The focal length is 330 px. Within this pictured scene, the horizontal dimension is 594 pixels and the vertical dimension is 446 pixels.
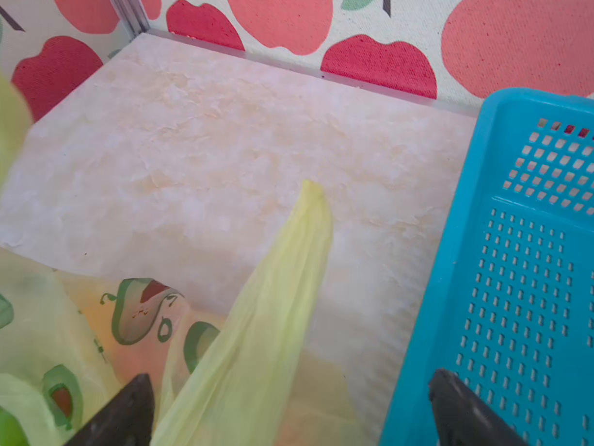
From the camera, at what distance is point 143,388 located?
0.095 meters

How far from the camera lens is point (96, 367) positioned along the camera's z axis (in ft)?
0.617

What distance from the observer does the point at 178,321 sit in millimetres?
228

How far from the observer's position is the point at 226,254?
0.360 m

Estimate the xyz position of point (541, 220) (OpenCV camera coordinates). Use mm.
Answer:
(252, -3, 343)

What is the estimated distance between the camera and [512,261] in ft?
1.066

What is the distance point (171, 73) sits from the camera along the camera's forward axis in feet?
1.770

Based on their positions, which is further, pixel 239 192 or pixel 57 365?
pixel 239 192

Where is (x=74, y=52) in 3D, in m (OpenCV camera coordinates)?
(-0.406, -0.290, 0.568)

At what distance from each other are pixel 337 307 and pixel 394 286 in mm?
61

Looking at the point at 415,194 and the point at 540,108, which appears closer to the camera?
the point at 540,108

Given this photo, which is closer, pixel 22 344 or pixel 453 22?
pixel 22 344

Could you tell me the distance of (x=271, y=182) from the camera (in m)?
0.405

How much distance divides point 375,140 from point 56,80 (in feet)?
1.854

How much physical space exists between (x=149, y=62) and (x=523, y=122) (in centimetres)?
56.8

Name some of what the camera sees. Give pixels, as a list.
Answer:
- teal mesh basket (577, 279)

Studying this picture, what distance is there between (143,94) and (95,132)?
0.094m

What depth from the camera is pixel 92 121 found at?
0.489 m
